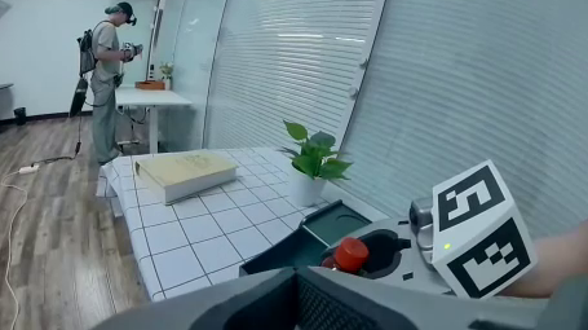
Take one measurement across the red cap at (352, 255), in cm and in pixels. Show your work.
True size ≈ 3.1 cm
Opposite edges: (336, 247), (365, 262)
Size in pixels = √((365 − 336)² + (262 − 247)²) = 33 px
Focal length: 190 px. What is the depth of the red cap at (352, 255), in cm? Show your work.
Depth = focal length × true size / size in pixels = 190 × 3.1 / 33 = 17.8 cm
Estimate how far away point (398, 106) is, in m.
0.543
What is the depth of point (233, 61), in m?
1.060
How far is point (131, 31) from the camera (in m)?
2.445
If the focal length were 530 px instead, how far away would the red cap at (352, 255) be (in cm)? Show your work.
Depth = focal length × true size / size in pixels = 530 × 3.1 / 33 = 49.8 cm
